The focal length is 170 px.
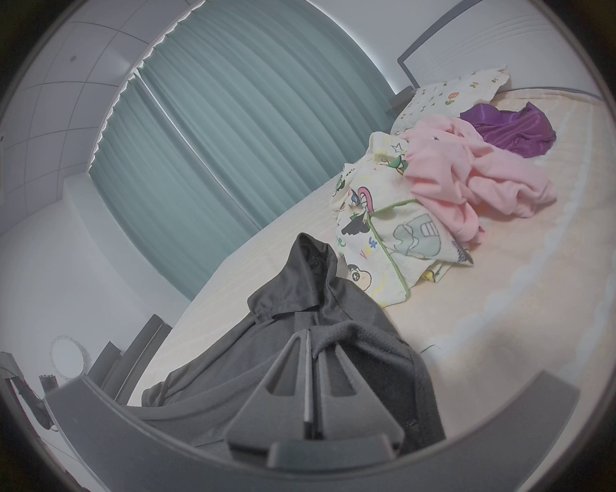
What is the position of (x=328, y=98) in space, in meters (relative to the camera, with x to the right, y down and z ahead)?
(0.166, -1.193, 1.053)

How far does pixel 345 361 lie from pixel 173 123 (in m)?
1.999

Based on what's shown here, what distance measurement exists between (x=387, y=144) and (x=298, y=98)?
1347 mm

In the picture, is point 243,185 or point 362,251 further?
point 243,185

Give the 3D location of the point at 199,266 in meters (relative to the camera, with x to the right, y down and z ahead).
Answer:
(-1.320, 0.240, 1.810)

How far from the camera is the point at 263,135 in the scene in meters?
1.188

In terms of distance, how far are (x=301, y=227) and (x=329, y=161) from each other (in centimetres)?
103.0

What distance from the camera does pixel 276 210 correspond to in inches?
58.45

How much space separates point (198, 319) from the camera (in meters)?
0.486

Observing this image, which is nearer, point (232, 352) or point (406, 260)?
point (406, 260)

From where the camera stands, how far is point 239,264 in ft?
2.441

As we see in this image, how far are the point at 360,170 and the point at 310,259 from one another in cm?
14.1

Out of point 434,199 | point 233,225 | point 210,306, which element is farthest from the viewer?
point 233,225

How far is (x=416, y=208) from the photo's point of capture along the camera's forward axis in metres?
0.129

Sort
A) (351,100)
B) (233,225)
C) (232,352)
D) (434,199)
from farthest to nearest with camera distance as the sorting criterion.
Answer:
(233,225), (351,100), (232,352), (434,199)

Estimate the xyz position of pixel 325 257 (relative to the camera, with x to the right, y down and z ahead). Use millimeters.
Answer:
(24, 14, 211)

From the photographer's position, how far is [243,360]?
0.638 feet

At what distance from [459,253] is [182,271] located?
2492 mm

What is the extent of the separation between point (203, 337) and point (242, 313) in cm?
15.6

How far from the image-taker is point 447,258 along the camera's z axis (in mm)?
111

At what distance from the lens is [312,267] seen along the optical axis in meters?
0.196

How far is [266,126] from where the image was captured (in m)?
1.154

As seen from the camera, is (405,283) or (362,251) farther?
(362,251)
